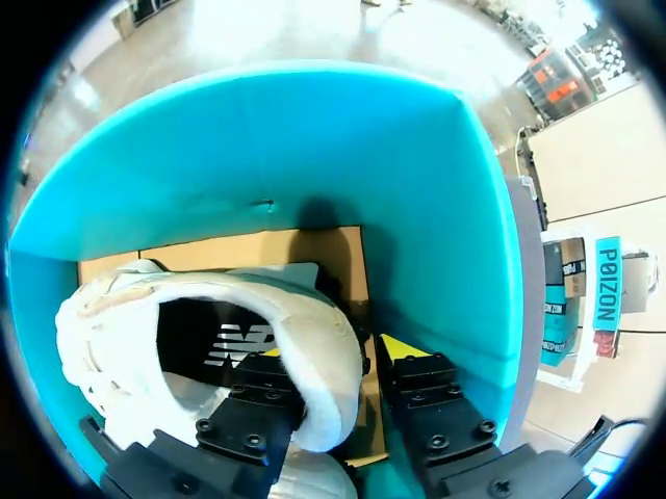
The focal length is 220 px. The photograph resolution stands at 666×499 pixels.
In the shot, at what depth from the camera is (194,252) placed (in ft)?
0.49

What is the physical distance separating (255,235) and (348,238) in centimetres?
7.5

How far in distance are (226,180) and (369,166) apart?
6.5 centimetres

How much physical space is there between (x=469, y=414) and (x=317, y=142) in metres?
0.11

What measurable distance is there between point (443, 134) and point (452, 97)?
0.049 ft

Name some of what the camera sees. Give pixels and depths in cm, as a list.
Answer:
- box [260,155]: 7.2 cm

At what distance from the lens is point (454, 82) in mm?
1314

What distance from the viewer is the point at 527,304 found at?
0.24 m

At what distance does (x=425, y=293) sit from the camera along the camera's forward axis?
0.320 feet

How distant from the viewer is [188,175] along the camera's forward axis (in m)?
0.07

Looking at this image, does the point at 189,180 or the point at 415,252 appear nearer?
the point at 189,180

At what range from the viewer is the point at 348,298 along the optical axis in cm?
17.6

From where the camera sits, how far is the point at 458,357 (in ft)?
0.24

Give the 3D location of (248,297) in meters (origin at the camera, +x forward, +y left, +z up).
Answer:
(0.083, 0.041, -0.017)

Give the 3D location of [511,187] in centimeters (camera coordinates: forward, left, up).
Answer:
(24.9, -24.4, 10.2)

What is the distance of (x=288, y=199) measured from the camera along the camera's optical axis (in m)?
0.11

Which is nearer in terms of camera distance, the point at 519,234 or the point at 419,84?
the point at 419,84
